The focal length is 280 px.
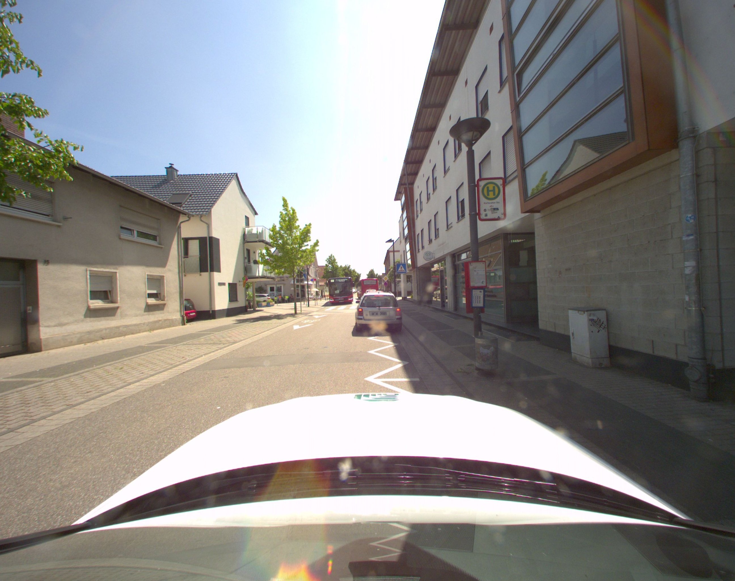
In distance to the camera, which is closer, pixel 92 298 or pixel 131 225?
pixel 92 298

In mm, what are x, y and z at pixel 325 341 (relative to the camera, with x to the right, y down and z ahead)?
(-1443, 1574, 8392)

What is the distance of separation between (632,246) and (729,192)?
1.08 metres

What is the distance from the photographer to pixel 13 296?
7.99 m

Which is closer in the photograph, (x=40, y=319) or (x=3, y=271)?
(x=3, y=271)

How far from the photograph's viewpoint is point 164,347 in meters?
8.86

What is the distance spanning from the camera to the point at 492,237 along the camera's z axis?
10.1 metres

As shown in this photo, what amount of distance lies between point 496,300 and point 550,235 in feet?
14.3

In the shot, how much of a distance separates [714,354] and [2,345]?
15124 millimetres

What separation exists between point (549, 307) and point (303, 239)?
54.5 ft

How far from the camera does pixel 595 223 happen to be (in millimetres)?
4876

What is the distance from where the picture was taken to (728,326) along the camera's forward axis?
3.34 meters

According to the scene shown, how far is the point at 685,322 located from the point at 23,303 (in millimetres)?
15049

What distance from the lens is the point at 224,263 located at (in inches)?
769

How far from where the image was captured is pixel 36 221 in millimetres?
8249

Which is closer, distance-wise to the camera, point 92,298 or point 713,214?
point 713,214

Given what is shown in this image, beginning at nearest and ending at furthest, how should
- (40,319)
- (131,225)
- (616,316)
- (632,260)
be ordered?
(632,260) < (616,316) < (40,319) < (131,225)

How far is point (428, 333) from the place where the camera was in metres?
9.15

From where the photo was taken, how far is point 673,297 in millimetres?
3671

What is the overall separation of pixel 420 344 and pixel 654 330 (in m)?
4.61

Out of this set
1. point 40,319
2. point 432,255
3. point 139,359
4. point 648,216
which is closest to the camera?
point 648,216

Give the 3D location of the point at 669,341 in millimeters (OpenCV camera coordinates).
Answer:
(4071, 713, 3776)

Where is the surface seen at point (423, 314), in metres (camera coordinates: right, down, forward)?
(2.85, 1.40, 15.39)
